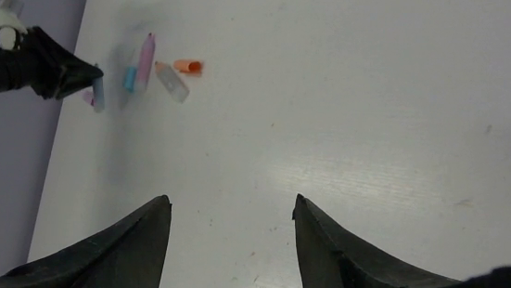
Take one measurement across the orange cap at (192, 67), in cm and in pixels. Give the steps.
Physical span ≈ 4.2 cm
Endpoints: (174, 67), (202, 67)
Span in pixels = 202 − 174 = 28 px
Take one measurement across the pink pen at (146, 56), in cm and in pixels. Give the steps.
Physical span ≈ 10.3 cm
Endpoints: (139, 91), (151, 33)
Span in pixels = √((151 − 139)² + (91 − 33)²) = 59 px
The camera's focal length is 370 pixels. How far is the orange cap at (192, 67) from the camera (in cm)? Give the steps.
Depth = focal length × physical span ÷ span in pixels = 370 × 4.2 ÷ 28 = 55.5 cm
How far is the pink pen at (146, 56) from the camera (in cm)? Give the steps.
Depth = focal length × physical span ÷ span in pixels = 370 × 10.3 ÷ 59 = 64.6 cm
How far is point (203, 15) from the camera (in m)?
0.55
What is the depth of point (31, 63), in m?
0.55
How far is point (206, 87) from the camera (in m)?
0.52
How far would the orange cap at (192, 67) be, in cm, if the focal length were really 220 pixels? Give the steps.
Depth = focal length × physical span ÷ span in pixels = 220 × 4.2 ÷ 28 = 33.0 cm
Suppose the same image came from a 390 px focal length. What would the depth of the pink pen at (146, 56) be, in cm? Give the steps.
Depth = focal length × physical span ÷ span in pixels = 390 × 10.3 ÷ 59 = 68.1 cm
